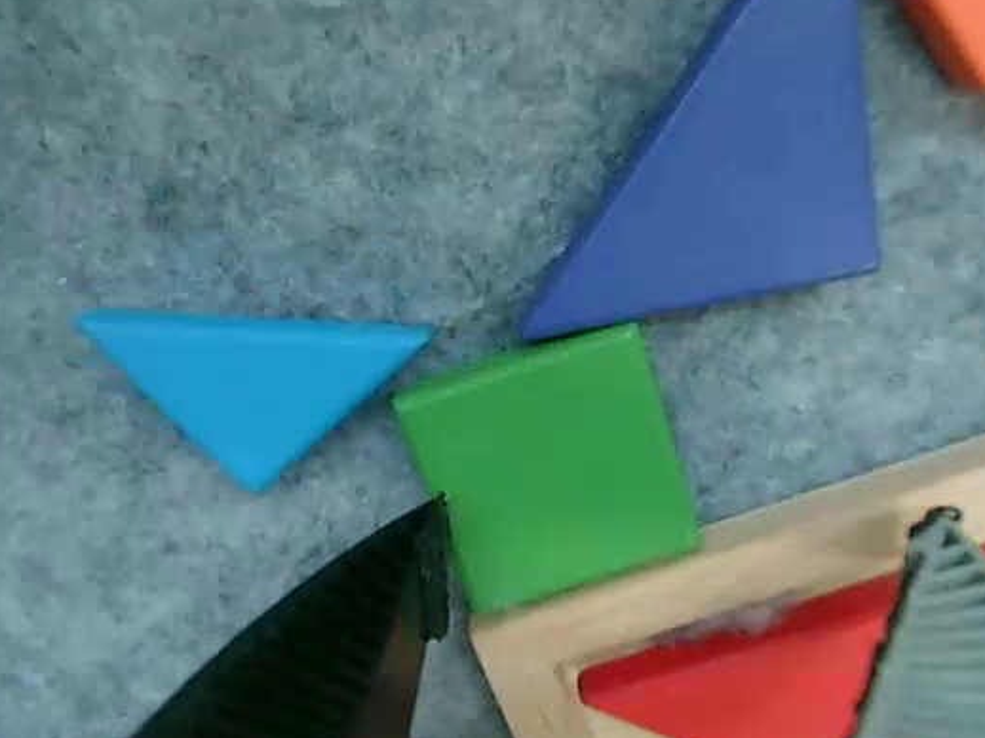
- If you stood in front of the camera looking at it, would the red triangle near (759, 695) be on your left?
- yes
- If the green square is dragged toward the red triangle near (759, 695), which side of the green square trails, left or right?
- left
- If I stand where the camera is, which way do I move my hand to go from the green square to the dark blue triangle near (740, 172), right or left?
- right
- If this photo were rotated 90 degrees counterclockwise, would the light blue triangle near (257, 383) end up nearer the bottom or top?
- bottom
